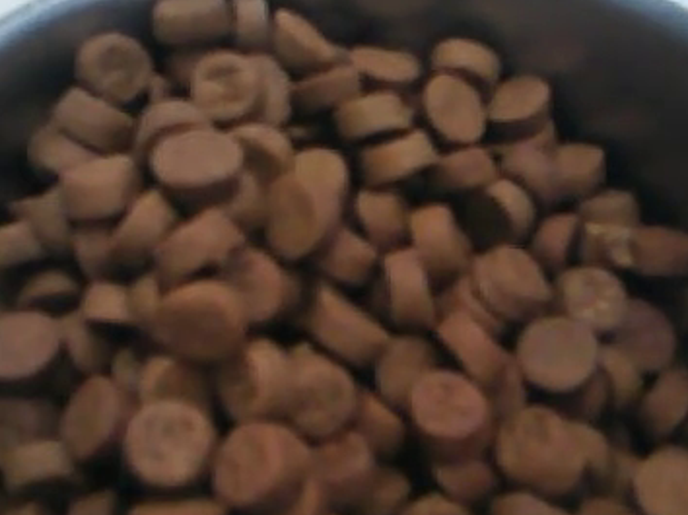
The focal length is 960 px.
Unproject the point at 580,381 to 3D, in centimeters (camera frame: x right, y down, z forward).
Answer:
(1.9, 1.0, 7.9)

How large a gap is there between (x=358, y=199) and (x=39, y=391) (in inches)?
1.24

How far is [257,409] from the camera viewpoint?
0.241 feet

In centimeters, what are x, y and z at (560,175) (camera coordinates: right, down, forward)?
(2.0, -0.8, 9.0)

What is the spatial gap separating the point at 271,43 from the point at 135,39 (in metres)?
0.01

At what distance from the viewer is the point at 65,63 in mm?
88

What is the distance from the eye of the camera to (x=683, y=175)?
91 millimetres

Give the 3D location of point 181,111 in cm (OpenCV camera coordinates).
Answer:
(-1.4, -1.3, 8.4)

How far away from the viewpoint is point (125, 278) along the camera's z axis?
83mm

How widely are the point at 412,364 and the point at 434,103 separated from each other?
25mm

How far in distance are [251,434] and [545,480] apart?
2.3 centimetres

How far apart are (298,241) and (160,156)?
14 millimetres

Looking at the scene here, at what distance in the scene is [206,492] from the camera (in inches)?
2.75

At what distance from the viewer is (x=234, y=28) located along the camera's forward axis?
0.09m

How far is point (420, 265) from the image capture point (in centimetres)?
8.2

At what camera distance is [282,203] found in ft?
0.27

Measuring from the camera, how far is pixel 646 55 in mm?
88

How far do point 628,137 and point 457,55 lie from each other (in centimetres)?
1.8
